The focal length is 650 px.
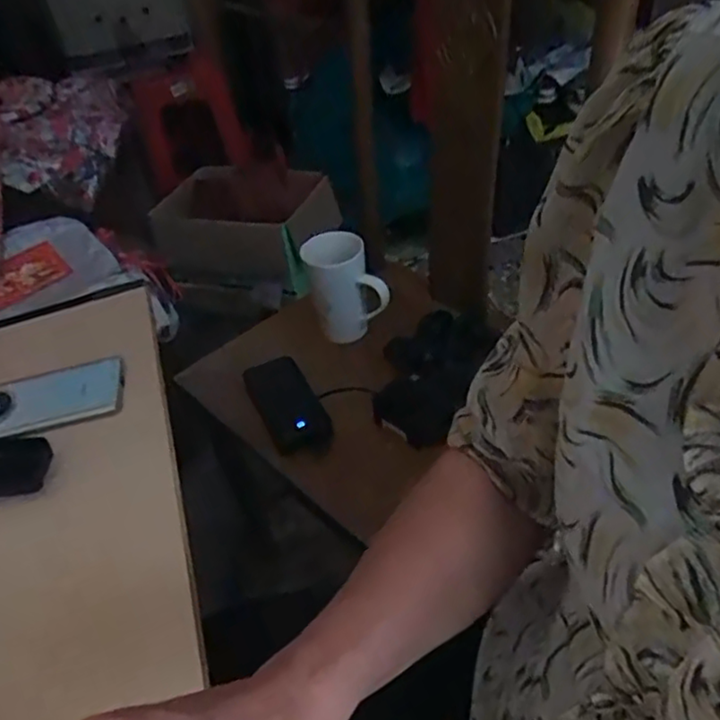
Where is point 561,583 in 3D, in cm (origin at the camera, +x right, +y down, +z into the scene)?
(13.7, 15.2, 44.5)

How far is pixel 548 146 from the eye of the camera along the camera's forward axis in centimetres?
209.3

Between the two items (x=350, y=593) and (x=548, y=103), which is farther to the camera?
(x=548, y=103)

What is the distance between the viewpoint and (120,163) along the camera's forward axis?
59.86 inches

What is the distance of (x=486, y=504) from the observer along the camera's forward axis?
0.374 metres

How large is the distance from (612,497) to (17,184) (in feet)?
4.442

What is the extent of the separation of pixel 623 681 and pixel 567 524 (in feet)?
0.229

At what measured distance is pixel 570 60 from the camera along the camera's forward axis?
2157mm

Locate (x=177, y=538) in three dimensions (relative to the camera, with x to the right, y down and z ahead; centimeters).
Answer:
(-14.9, 14.6, 53.4)

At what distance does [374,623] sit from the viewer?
1.007 ft

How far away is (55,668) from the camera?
465 millimetres

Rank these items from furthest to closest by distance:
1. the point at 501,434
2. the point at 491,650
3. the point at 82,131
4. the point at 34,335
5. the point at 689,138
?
1. the point at 82,131
2. the point at 34,335
3. the point at 491,650
4. the point at 501,434
5. the point at 689,138

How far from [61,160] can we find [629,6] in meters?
1.154

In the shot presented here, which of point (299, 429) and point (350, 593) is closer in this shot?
point (350, 593)

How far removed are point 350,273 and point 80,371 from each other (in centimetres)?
40.4

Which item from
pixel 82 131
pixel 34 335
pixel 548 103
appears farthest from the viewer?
pixel 548 103

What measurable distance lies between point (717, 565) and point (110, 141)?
1.508 meters

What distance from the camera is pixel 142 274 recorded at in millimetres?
1171

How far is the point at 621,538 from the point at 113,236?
1211mm

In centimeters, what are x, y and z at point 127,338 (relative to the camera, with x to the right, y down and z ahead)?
(-26.4, -2.4, 74.2)

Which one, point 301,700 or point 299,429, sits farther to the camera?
point 299,429

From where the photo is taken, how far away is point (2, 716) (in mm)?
442

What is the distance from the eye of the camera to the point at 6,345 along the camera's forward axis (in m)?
0.723
